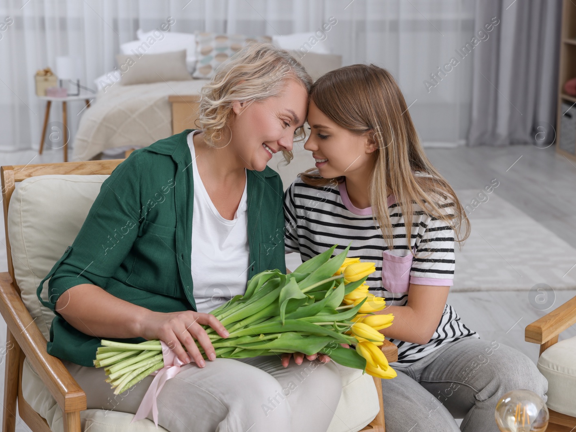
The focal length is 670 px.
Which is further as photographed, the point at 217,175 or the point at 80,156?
the point at 80,156

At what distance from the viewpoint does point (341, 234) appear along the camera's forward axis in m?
1.54

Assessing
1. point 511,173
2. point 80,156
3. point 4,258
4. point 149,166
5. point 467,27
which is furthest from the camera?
point 467,27

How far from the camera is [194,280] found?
1425mm

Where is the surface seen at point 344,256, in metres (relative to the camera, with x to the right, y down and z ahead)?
(0.10, 0.07, 1.19)

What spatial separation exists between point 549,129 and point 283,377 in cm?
541

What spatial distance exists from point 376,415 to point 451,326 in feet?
1.02

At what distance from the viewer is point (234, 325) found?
47.4 inches

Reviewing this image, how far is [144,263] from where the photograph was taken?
1.39 metres

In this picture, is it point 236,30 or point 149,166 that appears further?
point 236,30

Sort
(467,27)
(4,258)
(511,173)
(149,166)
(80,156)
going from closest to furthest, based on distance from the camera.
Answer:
(149,166)
(4,258)
(80,156)
(511,173)
(467,27)

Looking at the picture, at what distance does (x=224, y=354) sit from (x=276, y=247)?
38 cm

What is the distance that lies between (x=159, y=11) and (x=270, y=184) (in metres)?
4.49

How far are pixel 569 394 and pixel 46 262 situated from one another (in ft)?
3.95

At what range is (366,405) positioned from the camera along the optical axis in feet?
4.34

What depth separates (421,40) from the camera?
5.85m

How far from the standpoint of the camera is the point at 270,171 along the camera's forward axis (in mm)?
1596

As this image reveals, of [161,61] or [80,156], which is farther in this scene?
[161,61]

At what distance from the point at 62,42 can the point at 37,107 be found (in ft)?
1.95

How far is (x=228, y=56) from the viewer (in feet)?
17.3

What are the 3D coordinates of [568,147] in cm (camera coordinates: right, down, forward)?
(229, -56, 542)

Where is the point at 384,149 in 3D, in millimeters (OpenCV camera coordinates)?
(209, -144, 1443)

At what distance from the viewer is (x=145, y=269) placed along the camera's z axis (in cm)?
139
